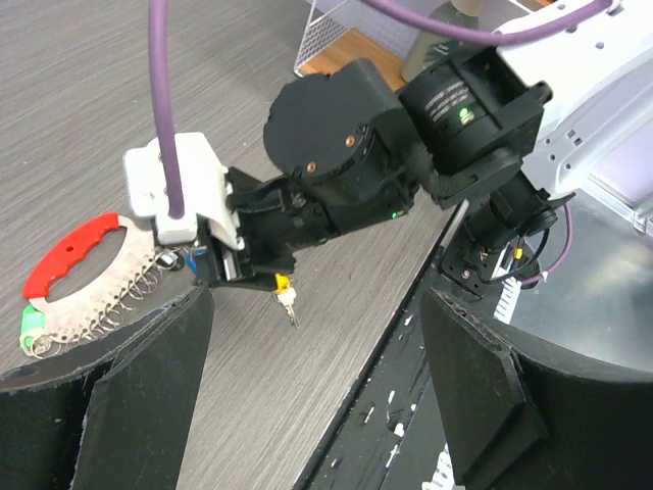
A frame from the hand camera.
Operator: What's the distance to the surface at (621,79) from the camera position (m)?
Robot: 0.343 meters
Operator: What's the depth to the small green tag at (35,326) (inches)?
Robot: 14.3 inches
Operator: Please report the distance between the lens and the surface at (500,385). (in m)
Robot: 0.085 meters
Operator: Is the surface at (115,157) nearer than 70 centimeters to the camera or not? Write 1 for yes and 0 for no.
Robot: 1
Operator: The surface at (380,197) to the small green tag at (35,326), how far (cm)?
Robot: 33.8 centimeters
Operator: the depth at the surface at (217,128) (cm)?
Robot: 54.0 centimeters
